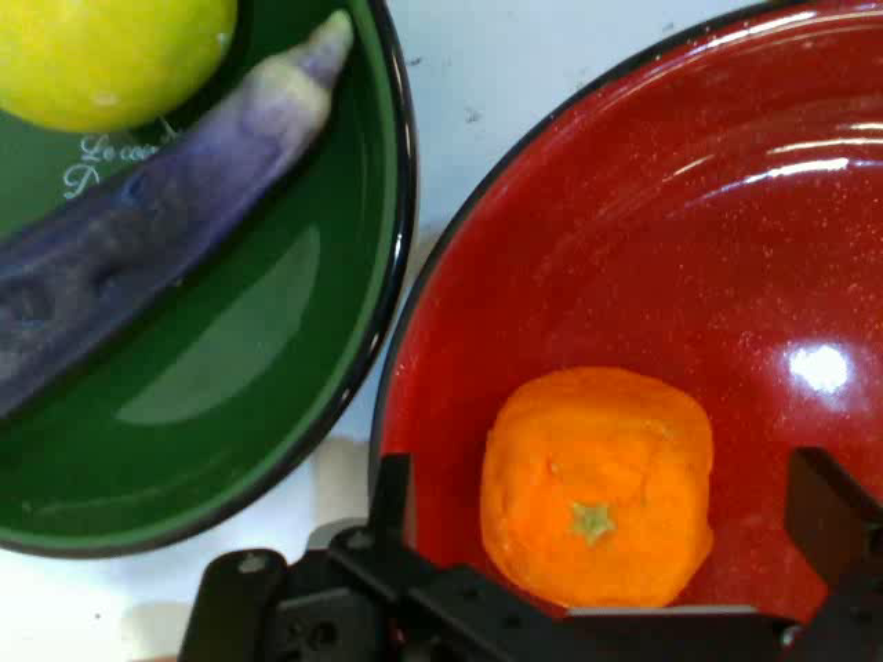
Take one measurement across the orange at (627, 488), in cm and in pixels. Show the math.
True span: about 5.4 cm
Edges: (480, 488), (709, 488)
Span in pixels = 709 - 480 = 229 px
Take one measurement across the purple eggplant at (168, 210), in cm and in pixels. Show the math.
True span: about 3.1 cm
Edges: (135, 165), (203, 259)
Span in pixels = sqrt((203 - 135)^2 + (259 - 165)^2) = 116 px
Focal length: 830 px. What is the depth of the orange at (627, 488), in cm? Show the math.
Distance = focal length * true span / span in pixels = 830 * 5.4 / 229 = 19.6 cm
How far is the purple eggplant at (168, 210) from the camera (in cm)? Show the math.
Distance = focal length * true span / span in pixels = 830 * 3.1 / 116 = 22.2 cm
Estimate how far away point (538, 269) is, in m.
0.235
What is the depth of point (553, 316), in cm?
24.0
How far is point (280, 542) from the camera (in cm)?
26.9
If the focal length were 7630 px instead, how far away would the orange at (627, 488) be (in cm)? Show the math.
Distance = focal length * true span / span in pixels = 7630 * 5.4 / 229 = 179.9 cm
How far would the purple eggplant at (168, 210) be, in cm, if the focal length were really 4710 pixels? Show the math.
Distance = focal length * true span / span in pixels = 4710 * 3.1 / 116 = 125.9 cm
